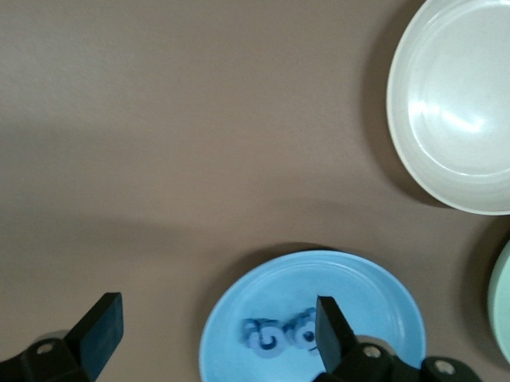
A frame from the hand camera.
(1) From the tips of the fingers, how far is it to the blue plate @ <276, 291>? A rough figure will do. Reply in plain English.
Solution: It's 6 inches.
